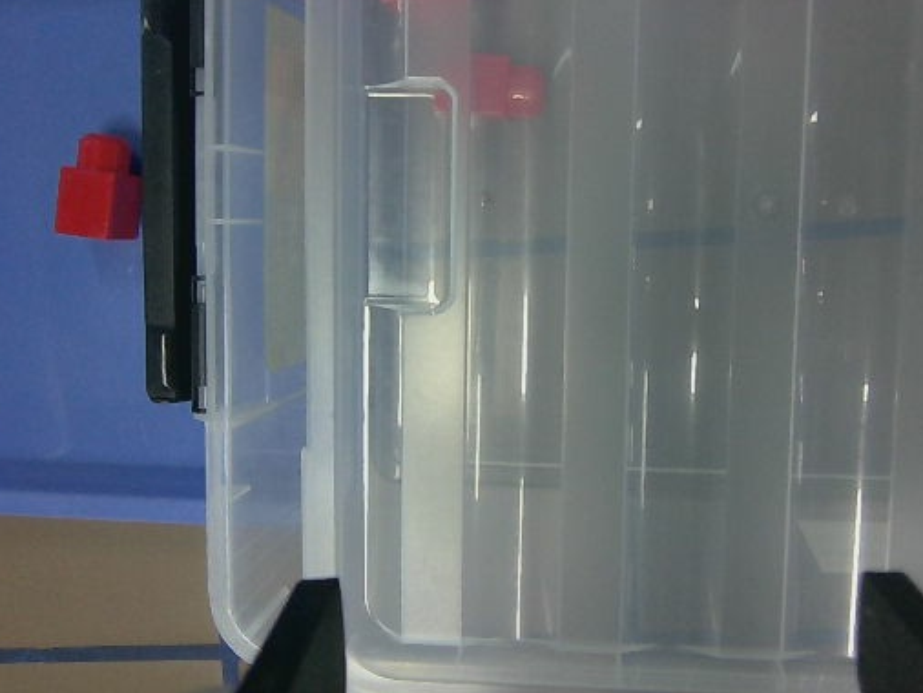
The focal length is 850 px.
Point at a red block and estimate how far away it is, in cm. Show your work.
Pixel: (97, 205)
Opposite edges: (96, 238), (103, 136)
Size in pixels = sqrt((103 - 96)**2 + (238 - 136)**2) = 102 px
Physical size ~ 5.5 cm
Depth = focal length * physical size / size in pixels = 850 * 5.5 / 102 = 45.8 cm
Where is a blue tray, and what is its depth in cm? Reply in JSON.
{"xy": [53, 433], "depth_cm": 49.2}
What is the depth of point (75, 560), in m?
0.50
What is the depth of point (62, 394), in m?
0.49
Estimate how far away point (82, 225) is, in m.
0.45
